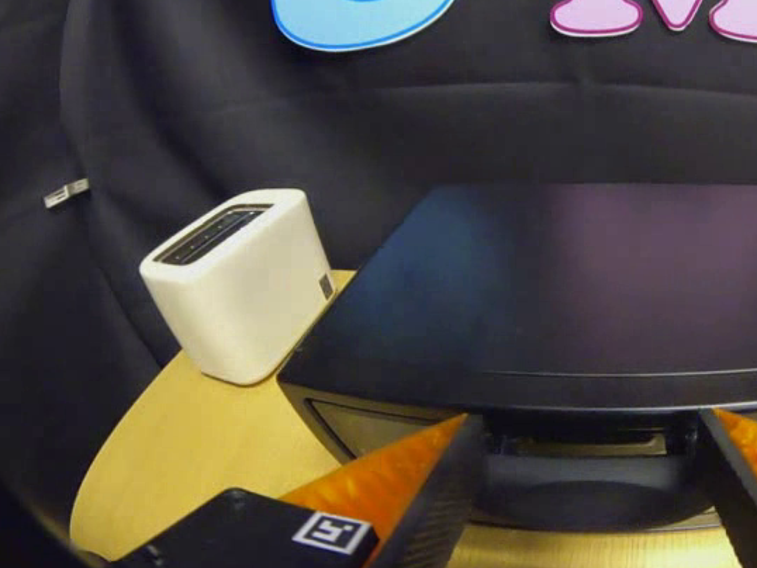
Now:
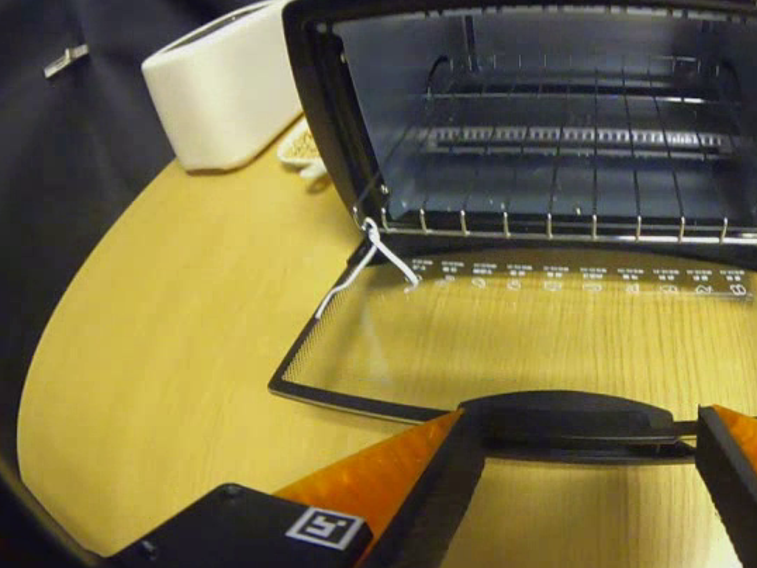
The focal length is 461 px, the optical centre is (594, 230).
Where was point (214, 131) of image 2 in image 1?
[227, 348]
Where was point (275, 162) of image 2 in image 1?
hidden
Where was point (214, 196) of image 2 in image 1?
[235, 402]
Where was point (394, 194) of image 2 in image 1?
hidden
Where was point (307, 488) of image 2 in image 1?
on the gripper
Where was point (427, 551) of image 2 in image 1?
on the gripper
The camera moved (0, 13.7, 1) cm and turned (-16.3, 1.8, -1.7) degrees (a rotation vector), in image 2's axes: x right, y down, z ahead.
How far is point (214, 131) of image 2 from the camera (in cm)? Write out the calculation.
Same point in image 1: (227, 348)
Lens distortion: too large to triangulate
Depth by eye ≈ 31.5 cm
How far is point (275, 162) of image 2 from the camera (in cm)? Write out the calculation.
Same point in image 1: hidden, so can't triangulate
Depth by eye ≈ 36.6 cm
